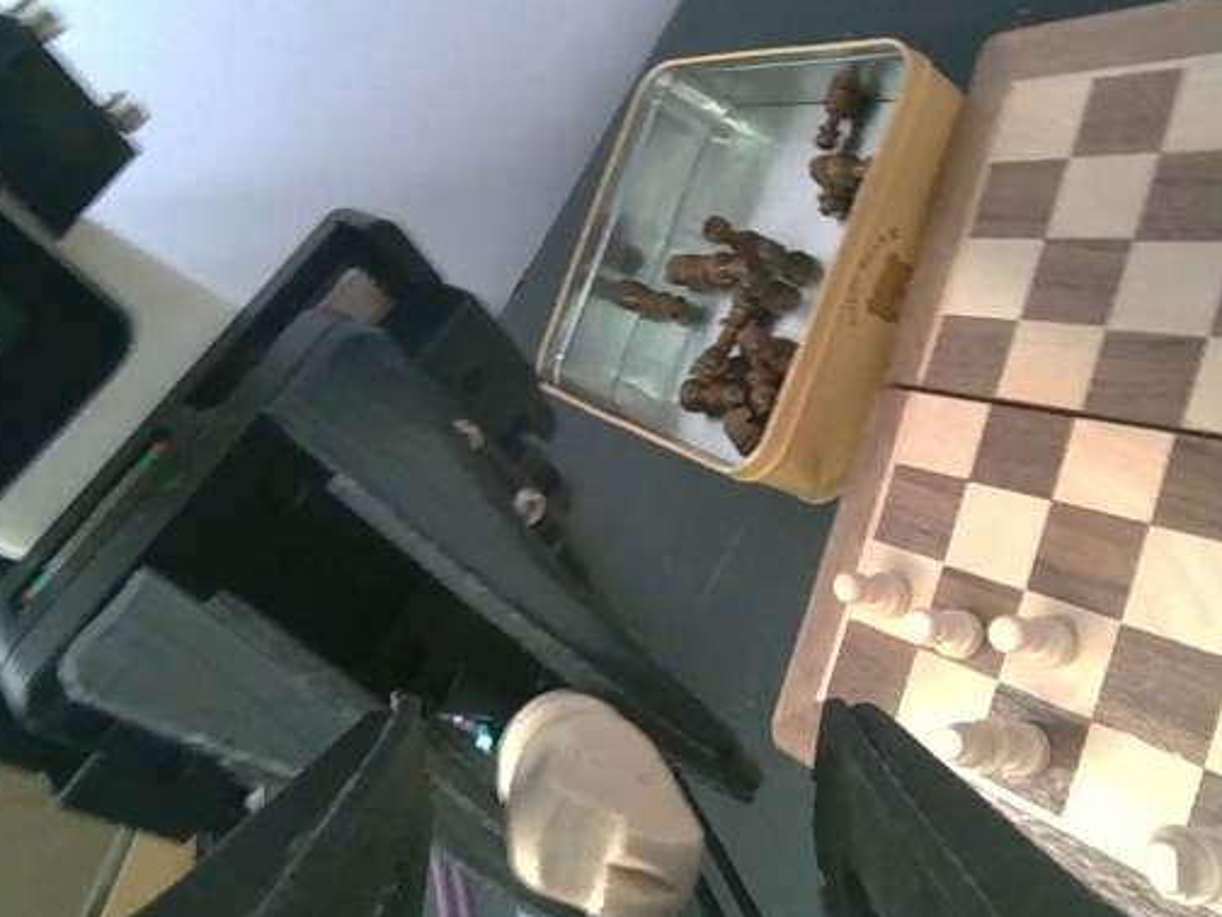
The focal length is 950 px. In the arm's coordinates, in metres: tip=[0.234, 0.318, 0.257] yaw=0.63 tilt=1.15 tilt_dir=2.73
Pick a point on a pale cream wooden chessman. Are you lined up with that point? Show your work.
Pale cream wooden chessman: at (607, 838)
Going straight down, the gripper lands at: (671, 758)
Error right in the picture ≈ -0.004 m
Error up in the picture ≈ -0.008 m
Picture right, in the arm's axes = (cos(yaw), sin(yaw)) = (cos(0.63), sin(0.63)) = (0.808, 0.589)
Picture up, in the arm's axes = (-sin(yaw), cos(yaw)) = (-0.589, 0.808)
Move = error right × picture right + error up × picture up = -0.004 × (0.808, 0.589) + (-0.008) × (-0.589, 0.808) = (0.001, -0.009) m
New position = tip + move = (0.234, 0.318) + (0.001, -0.009) = (0.235, 0.309) m
Distance to move = √(0.001² + (-0.009)²) = 0.009 m
Lined up (within 0.02 m)? 0.009 < 0.02, so yes
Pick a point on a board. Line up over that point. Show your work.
Board: at (1211, 566)
Going straight down, the gripper lands at: (671, 758)
Error right in the picture ≈ -0.007 m (measured parallel to the ground, though from here the point appears right of the landing spot)
Error up in the picture ≈ 0.066 m
Picture right, in the arm's axes = (cos(yaw), sin(yaw)) = (cos(0.63), sin(0.63)) = (0.808, 0.589)
Picture up, in the arm's axes = (-sin(yaw), cos(yaw)) = (-0.589, 0.808)
Move = error right × picture right + error up × picture up = -0.007 × (0.808, 0.589) + 0.066 × (-0.589, 0.808) = (-0.045, 0.049) m
New position = tip + move = (0.234, 0.318) + (-0.045, 0.049) = (0.189, 0.367) m
Distance to move = √((-0.045)² + 0.049²) = 0.067 m
Already lined up (within 0.02 m)? 0.067 ≥ 0.02, so no
